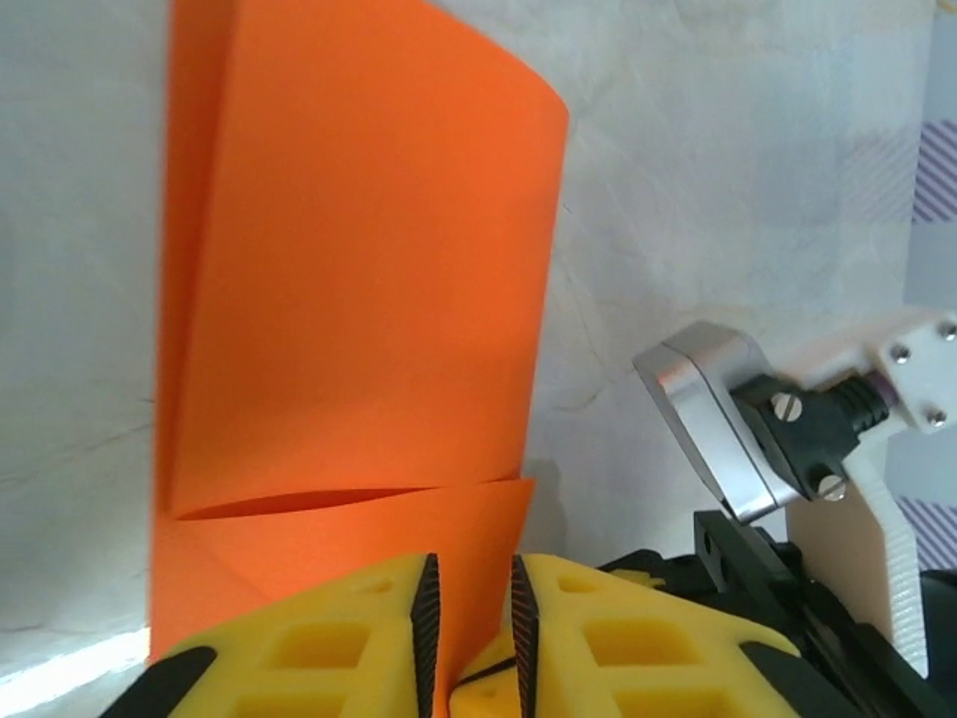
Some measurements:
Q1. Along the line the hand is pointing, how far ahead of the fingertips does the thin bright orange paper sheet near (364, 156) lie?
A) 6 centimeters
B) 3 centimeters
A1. A

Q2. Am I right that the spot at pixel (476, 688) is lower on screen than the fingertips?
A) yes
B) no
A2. A

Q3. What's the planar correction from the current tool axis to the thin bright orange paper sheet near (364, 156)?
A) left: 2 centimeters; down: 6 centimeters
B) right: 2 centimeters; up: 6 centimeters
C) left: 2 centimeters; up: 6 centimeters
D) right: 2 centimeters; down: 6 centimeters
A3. C

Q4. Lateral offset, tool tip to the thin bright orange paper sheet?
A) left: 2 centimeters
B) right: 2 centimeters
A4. A

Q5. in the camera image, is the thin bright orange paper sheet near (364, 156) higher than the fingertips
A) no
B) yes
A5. B

